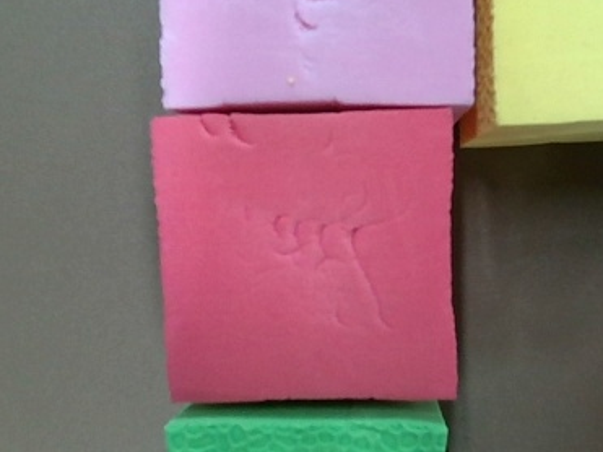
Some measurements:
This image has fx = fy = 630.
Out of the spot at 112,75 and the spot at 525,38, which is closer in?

spot at 525,38

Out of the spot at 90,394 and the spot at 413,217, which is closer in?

spot at 413,217

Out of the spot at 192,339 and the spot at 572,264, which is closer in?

spot at 192,339

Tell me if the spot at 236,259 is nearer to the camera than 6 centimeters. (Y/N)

N.

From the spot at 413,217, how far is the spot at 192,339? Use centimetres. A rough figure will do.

5

